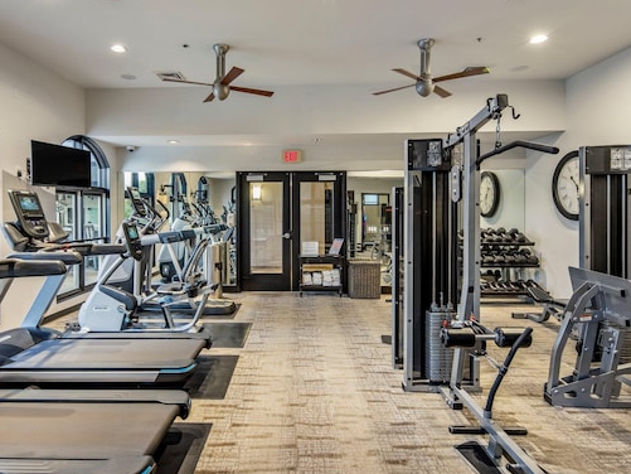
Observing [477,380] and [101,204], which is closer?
[477,380]

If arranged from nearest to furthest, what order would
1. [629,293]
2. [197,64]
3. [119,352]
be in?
[629,293]
[119,352]
[197,64]

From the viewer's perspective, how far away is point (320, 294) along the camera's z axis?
7783 mm

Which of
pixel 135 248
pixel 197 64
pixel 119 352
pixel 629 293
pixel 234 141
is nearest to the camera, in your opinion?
pixel 629 293

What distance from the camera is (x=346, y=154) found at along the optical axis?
7653mm

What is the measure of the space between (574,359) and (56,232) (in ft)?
16.8

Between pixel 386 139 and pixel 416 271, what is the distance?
3.84 meters

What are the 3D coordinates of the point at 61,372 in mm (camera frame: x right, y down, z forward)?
(-1998, 1062, 3318)

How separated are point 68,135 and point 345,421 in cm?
526

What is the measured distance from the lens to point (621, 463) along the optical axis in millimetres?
2647

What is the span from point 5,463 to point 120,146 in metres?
6.28

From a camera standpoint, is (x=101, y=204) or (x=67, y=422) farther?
(x=101, y=204)

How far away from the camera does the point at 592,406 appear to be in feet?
11.0

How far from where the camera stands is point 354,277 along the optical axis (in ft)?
24.6

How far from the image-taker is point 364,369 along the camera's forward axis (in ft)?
13.4

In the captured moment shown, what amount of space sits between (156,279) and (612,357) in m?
7.17

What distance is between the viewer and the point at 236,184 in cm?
783

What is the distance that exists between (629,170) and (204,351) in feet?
14.4

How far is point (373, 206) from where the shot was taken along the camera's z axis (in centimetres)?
895

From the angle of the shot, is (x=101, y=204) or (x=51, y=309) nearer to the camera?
(x=51, y=309)

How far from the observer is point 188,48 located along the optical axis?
481cm

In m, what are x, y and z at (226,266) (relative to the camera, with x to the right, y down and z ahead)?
(-1.59, 0.52, 7.66)

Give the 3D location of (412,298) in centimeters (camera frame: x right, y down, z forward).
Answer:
(79, 50, 368)
